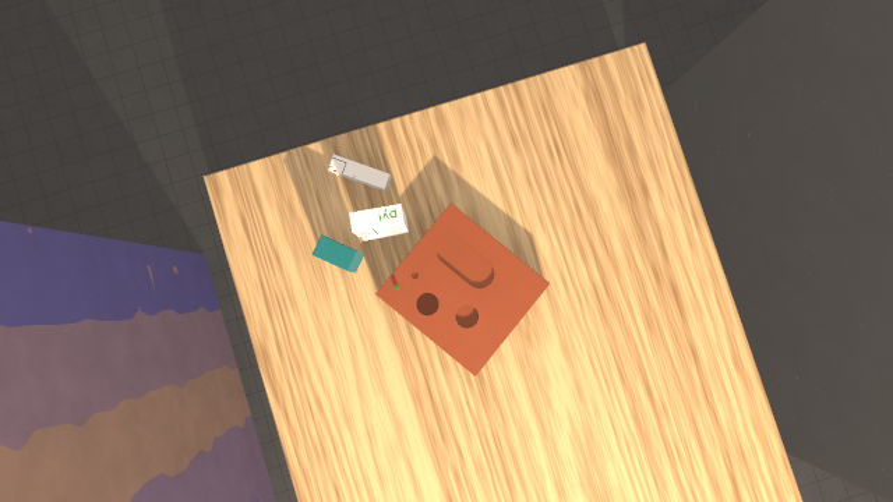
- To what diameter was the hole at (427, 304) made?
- 27 millimeters.
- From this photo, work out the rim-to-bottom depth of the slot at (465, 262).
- 5 millimeters.
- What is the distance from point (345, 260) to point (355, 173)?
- 120 millimeters.
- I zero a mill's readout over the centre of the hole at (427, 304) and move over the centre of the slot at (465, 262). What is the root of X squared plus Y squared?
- 68 millimeters.
